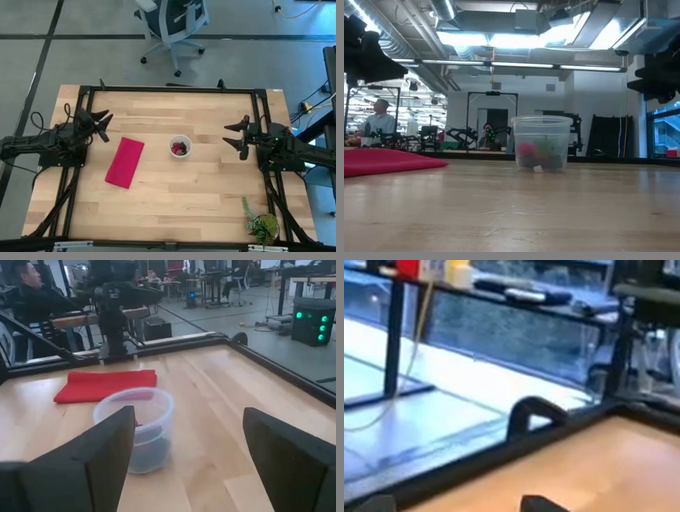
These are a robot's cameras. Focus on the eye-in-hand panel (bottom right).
Which object, the spot at (497, 403) or the spot at (674, 311), has more distance to the camera?

the spot at (497, 403)

Please compute the straight-line distance between the spot at (643, 381) and the spot at (618, 489).

approx. 1.98 m

In this photo, does the spot at (497, 321) lie less than 2 m from the point the shot was taken from? True or false?

false

Who is nearer to the camera, the spot at (643, 381) or the spot at (480, 402)?

the spot at (643, 381)

distance from the spot at (674, 311) to the spot at (497, 321)?

approx. 2.43 m

